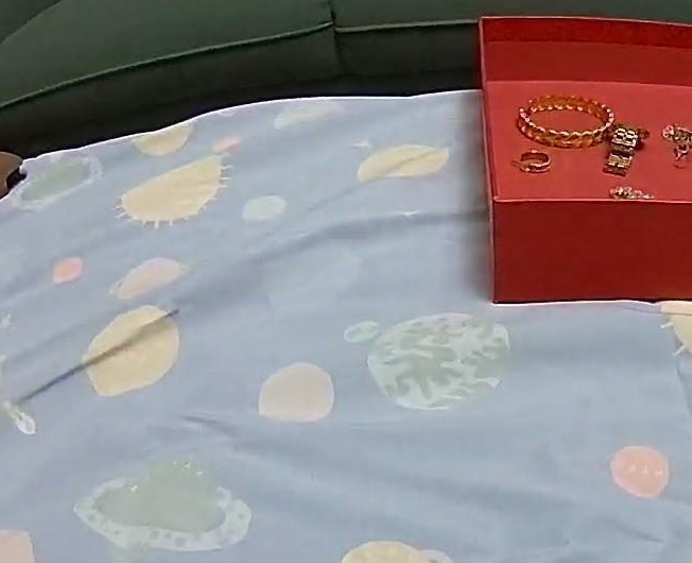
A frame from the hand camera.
The spot at pixel <440, 468> is at a depth of 21 centimeters.
The spot at pixel <265, 345> is at a depth of 27 centimeters.
The spot at pixel <457, 297> is at a depth of 27 centimeters.
The spot at pixel <583, 150> is at a depth of 35 centimeters.
The spot at pixel <199, 294> is at a depth of 30 centimeters.
The spot at pixel <307, 423> is at a depth of 23 centimeters.
